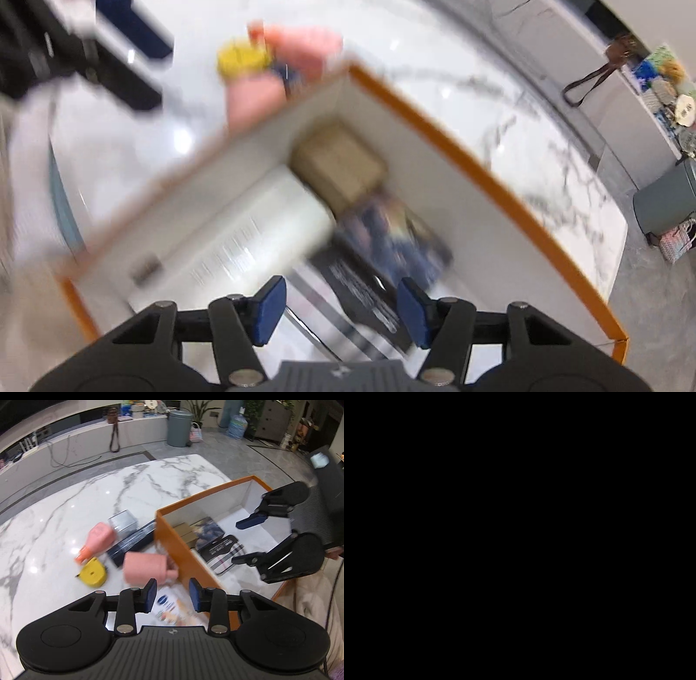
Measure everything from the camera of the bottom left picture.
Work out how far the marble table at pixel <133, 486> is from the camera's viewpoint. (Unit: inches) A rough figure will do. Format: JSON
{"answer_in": 18}

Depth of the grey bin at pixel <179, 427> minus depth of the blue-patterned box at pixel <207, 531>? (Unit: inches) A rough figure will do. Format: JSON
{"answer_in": 39}

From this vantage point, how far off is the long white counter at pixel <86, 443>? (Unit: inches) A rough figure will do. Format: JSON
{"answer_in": 46}

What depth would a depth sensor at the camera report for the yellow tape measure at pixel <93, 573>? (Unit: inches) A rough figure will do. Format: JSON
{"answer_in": 11}

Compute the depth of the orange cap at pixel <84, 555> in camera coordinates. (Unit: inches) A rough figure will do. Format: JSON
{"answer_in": 11}

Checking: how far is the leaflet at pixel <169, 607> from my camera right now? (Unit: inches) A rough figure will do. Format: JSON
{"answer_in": 10}

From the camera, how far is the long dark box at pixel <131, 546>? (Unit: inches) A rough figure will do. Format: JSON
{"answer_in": 12}

